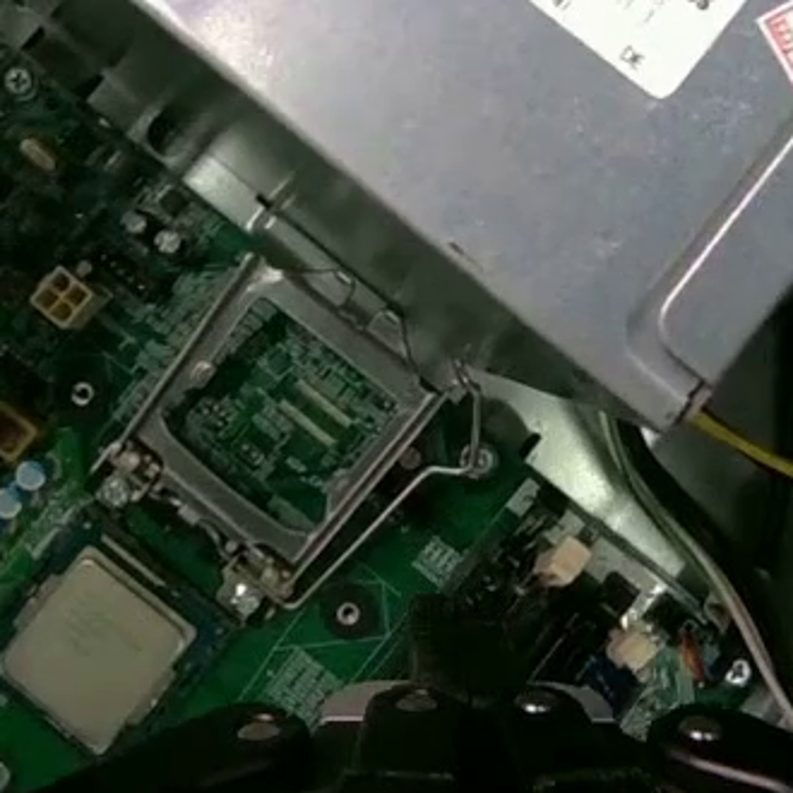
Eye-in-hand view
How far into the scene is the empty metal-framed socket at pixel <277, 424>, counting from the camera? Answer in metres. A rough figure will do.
0.21
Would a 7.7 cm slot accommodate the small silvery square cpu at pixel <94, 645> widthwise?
Yes
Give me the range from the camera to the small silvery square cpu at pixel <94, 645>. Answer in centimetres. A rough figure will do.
20
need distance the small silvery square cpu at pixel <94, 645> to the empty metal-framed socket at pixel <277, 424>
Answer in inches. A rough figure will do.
2
